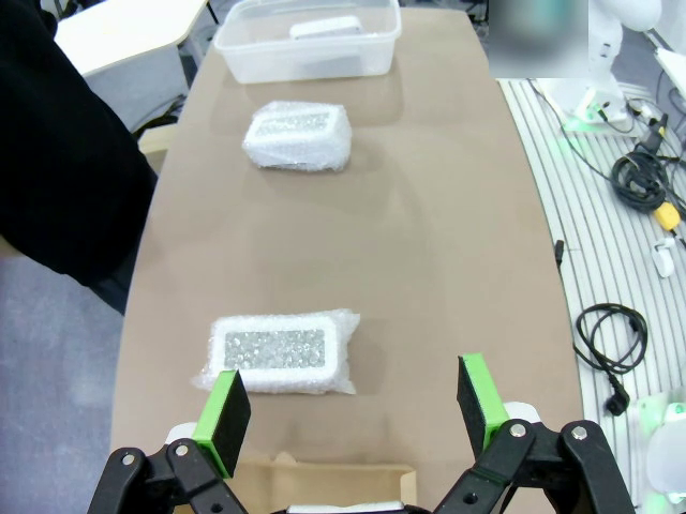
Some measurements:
Between pixel (652, 333) and pixel (150, 120), the one that comes first in depth is pixel (652, 333).
From the lens, pixel (620, 259) is about 61.6 cm away.
Given pixel (127, 107) and pixel (411, 257), the farther one from the lens is pixel (127, 107).
